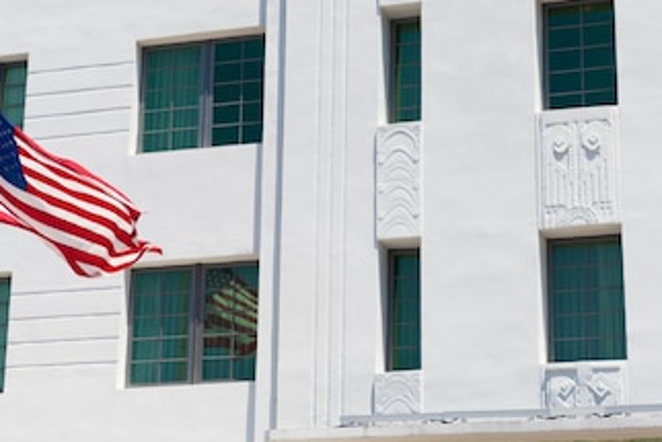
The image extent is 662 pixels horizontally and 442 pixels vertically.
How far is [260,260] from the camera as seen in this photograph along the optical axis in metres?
22.3

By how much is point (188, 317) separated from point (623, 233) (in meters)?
5.58

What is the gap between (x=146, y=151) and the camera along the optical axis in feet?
77.2

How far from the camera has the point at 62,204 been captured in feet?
63.9

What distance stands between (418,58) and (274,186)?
2388 millimetres

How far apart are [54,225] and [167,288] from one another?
366 cm

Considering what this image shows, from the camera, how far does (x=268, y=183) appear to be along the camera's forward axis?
2244cm

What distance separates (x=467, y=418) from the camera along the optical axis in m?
20.5

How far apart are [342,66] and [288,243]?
91.5 inches

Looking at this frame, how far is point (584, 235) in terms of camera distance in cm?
2107

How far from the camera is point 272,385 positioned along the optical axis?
71.2ft

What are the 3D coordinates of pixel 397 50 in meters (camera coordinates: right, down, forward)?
(0.84, -2.14, 22.63)

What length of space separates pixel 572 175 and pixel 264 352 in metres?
4.28

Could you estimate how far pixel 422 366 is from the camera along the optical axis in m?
21.0

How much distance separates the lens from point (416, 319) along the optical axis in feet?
70.7

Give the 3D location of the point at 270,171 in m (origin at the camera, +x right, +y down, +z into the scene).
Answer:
(-0.75, -0.61, 22.48)

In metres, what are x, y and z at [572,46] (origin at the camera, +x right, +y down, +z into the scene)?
(2.93, -2.12, 21.83)

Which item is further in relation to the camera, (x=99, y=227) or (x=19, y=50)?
(x=19, y=50)

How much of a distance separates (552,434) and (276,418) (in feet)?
11.3
